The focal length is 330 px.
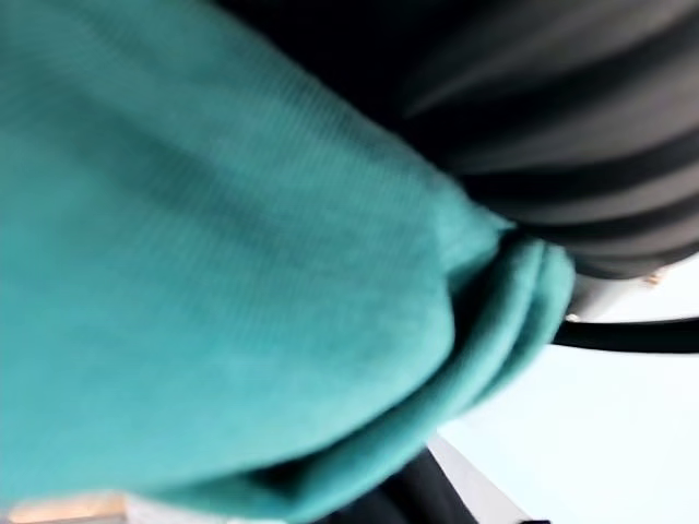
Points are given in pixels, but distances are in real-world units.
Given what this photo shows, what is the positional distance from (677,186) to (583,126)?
0.079 ft

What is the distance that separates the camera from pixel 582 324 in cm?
10.8

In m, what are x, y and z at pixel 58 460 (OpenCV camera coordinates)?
(-0.046, 0.029, 0.050)

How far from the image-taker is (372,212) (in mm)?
60

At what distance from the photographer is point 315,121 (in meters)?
0.06

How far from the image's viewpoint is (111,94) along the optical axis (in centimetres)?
4.7

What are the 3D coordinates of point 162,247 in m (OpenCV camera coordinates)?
(-0.029, -0.004, 0.049)

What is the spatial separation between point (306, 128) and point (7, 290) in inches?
1.86

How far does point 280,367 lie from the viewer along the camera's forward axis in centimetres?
5.8

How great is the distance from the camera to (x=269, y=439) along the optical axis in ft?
0.20

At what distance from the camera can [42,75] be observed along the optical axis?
42 millimetres

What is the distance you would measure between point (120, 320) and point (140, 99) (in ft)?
0.11

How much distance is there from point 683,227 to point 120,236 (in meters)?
0.10

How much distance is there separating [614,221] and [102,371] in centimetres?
9.8

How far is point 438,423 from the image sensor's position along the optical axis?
0.07m

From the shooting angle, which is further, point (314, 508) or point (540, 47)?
point (314, 508)

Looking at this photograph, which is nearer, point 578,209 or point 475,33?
point 475,33

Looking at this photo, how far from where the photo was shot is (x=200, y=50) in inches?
2.01

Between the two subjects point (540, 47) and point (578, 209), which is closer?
point (540, 47)

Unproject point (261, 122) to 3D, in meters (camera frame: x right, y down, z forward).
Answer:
(-0.016, -0.024, 0.053)

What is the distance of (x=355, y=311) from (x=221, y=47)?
0.05m
